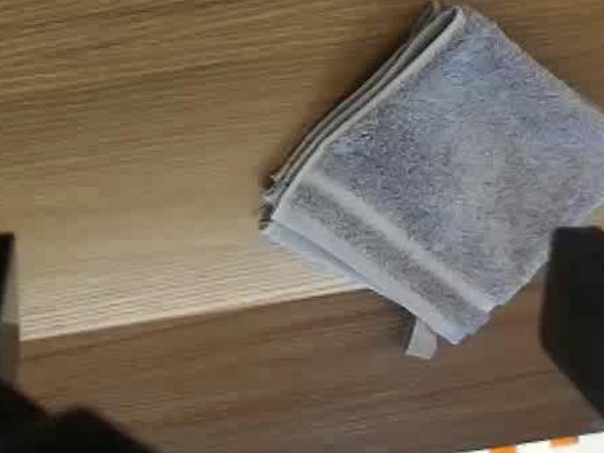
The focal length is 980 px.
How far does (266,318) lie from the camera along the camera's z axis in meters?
0.681

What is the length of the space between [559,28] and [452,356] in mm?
246

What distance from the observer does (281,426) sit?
0.740 metres

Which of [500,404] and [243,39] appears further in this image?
[500,404]

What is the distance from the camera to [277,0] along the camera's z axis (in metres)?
0.559

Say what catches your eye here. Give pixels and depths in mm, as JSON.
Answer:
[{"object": "small tag", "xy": [421, 338], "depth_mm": 707}]

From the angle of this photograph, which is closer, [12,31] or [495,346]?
[12,31]

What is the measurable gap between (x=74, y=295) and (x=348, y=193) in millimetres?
191

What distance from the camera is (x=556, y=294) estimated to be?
6.72 inches

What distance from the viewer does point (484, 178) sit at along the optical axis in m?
0.634

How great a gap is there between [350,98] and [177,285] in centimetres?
16.9

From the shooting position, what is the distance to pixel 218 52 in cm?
56.7

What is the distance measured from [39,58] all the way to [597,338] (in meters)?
0.445

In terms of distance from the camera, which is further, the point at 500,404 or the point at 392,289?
the point at 500,404

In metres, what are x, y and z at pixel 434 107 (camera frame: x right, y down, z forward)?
(0.076, -0.071, 0.597)

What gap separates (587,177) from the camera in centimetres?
65.0

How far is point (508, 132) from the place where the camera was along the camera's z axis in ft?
2.033

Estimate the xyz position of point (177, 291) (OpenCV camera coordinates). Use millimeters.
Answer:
(-84, 44, 654)
